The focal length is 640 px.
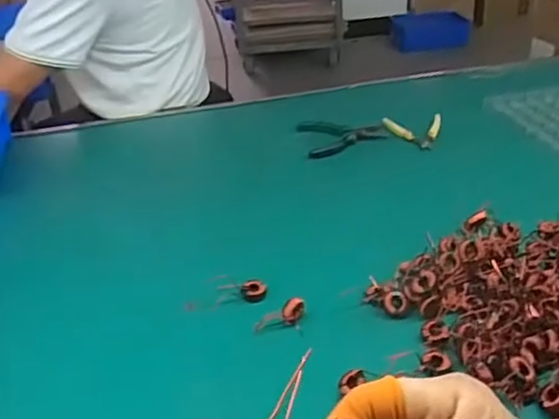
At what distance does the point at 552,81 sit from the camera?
3.765ft

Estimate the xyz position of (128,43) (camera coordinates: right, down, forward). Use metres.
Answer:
(-0.271, -0.298, 1.155)

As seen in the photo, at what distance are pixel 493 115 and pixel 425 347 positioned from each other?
593 mm

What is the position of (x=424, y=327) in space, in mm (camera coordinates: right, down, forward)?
(142, 115, 617)

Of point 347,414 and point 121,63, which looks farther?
point 121,63

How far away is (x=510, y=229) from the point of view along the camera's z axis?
0.730 metres

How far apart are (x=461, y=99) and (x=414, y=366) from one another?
680mm

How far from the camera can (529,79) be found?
116.9 cm

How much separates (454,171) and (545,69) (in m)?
0.461

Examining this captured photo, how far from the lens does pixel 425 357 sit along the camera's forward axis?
1.915 ft

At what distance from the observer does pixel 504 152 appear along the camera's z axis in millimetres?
936

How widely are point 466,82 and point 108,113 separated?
0.681 meters

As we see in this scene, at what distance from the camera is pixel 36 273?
0.835 m

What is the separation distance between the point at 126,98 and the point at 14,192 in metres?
0.266

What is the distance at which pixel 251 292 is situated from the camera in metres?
0.693

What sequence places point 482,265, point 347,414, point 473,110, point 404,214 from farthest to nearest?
1. point 473,110
2. point 404,214
3. point 482,265
4. point 347,414

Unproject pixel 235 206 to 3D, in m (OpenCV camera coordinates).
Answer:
(-0.066, -0.005, 0.948)

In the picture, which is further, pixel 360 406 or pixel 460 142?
pixel 460 142

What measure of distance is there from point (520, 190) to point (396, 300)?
296mm

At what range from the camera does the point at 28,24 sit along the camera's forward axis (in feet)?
3.456

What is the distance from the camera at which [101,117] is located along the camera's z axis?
48.36 inches

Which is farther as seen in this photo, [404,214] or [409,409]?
[404,214]

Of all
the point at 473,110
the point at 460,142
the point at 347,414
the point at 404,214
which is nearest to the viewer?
the point at 347,414
